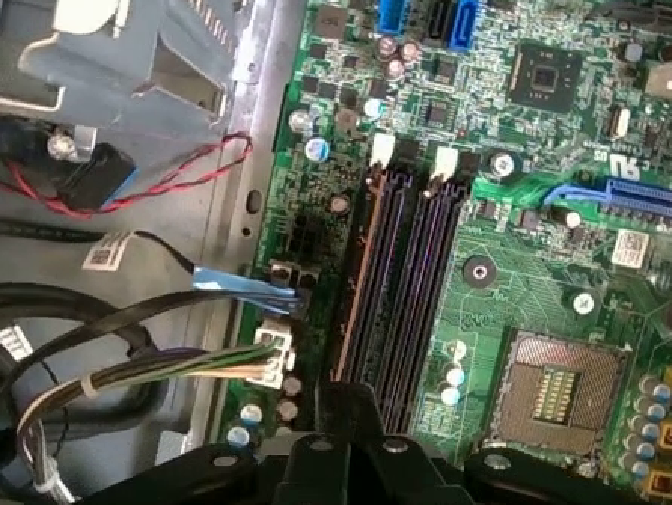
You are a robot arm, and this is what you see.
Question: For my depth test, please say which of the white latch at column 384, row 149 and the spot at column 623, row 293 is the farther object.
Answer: the spot at column 623, row 293

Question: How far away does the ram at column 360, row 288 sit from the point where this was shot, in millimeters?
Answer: 207 mm

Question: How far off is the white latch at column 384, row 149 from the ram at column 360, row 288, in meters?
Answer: 0.048 m

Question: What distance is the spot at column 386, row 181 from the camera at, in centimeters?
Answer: 19.9 cm

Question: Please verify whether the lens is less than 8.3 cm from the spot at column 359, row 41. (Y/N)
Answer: N

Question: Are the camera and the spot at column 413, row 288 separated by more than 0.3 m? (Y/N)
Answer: N

